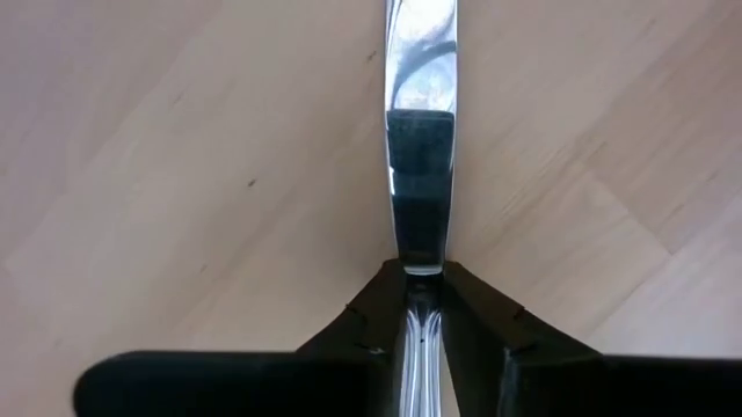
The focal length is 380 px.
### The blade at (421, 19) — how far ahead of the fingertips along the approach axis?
0.008 meters

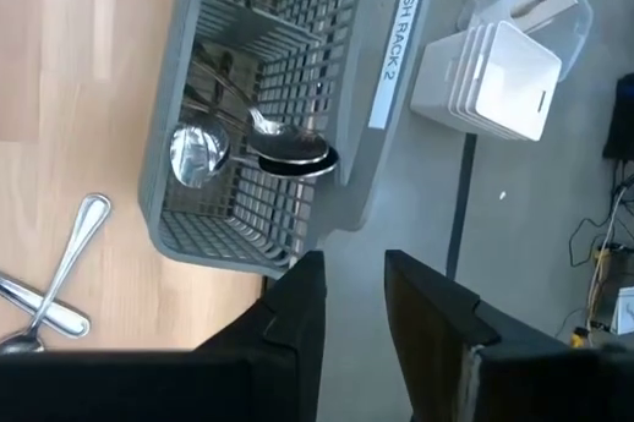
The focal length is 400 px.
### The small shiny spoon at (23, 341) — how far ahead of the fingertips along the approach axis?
0.157 meters

